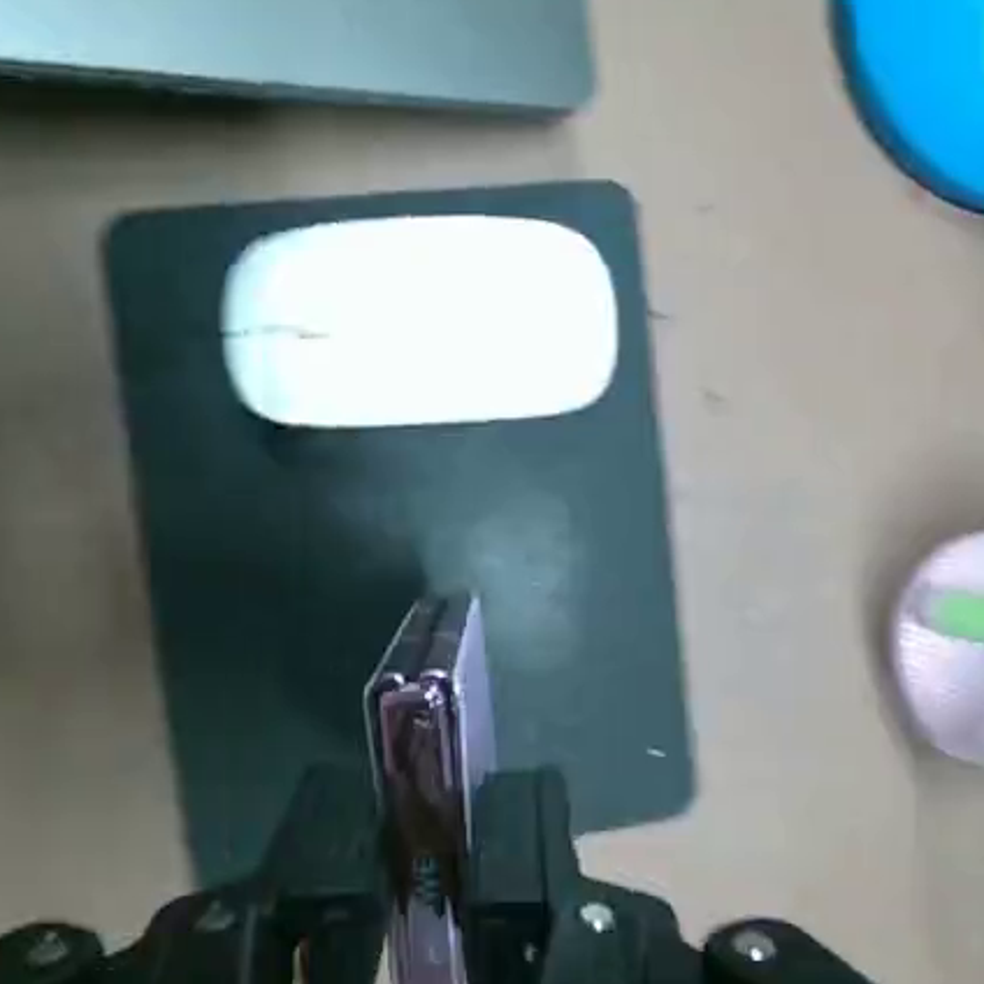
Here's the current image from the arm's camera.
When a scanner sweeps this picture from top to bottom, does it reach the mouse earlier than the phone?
yes
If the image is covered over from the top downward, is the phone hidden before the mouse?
no
